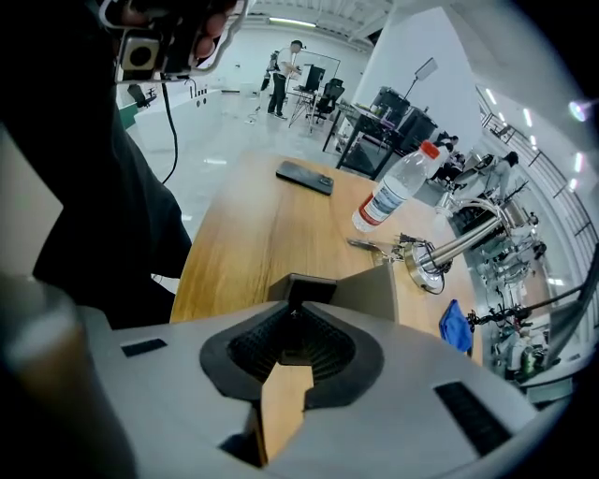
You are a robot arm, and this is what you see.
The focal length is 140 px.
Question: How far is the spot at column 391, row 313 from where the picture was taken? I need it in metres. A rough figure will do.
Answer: ~0.08 metres

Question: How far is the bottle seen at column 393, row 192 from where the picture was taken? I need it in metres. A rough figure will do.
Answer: ~0.22 metres

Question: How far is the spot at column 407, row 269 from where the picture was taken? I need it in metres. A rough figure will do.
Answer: ~0.31 metres

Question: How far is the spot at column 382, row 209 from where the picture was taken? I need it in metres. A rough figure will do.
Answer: ~0.25 metres

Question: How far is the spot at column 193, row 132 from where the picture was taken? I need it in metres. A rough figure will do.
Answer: ~1.76 metres

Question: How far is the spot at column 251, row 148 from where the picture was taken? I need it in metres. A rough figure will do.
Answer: ~1.75 metres

